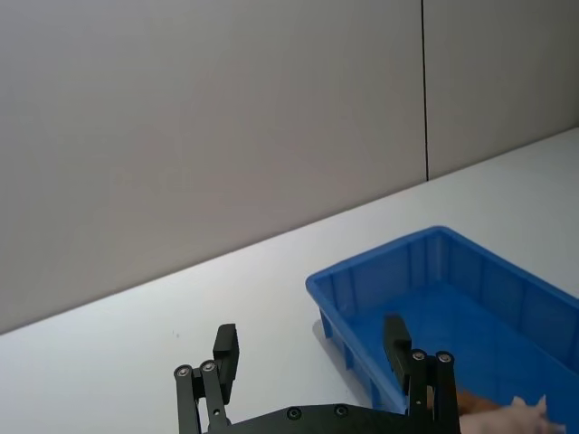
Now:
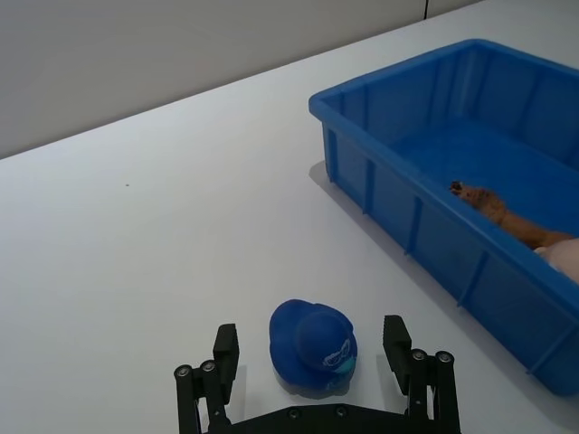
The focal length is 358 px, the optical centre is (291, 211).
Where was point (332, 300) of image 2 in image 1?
out of view
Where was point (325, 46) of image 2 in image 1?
[342, 207]
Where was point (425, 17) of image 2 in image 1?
[427, 179]
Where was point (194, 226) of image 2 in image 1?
hidden
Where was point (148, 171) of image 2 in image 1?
[193, 319]
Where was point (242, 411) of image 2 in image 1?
out of view
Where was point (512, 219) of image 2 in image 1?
hidden
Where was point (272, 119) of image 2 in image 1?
[291, 276]
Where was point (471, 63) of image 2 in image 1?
[438, 244]
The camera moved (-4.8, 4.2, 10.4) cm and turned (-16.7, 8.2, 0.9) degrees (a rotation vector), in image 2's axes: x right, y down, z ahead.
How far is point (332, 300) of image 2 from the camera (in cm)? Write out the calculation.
In image 1: out of view, so can't triangulate
Depth ≈ 21.1 cm
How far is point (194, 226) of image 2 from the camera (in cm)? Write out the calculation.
In image 1: hidden, so can't triangulate
Depth ≈ 26.0 cm
